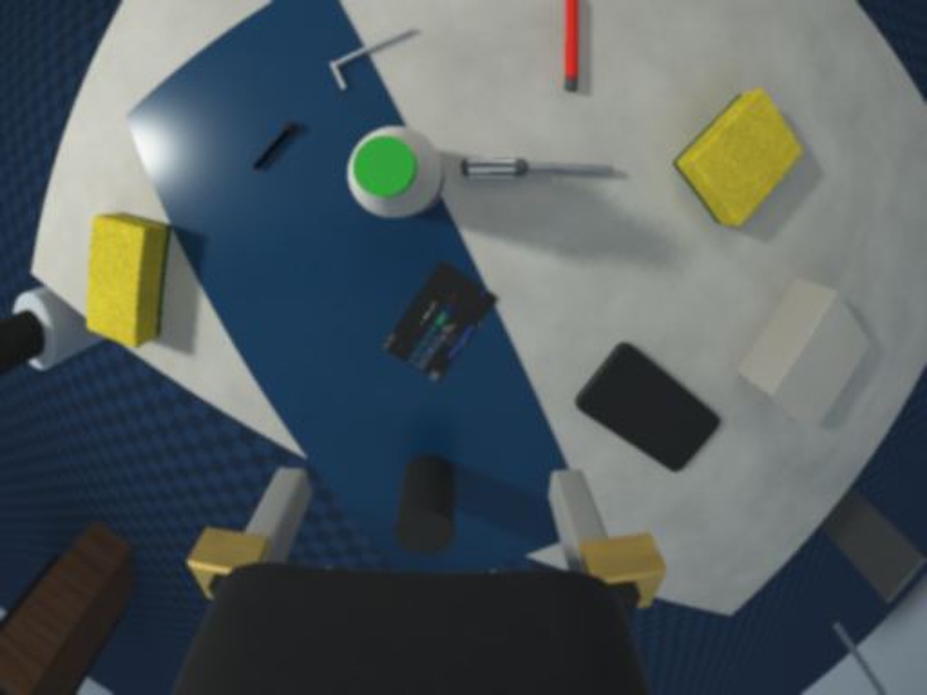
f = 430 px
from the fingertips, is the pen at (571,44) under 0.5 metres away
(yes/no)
yes
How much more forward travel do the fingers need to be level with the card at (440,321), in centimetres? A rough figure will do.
21 centimetres
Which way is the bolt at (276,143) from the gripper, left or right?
left
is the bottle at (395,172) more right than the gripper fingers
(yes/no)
no
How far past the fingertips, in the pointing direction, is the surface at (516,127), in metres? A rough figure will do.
0.22 metres
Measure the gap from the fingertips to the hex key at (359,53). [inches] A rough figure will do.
12 inches
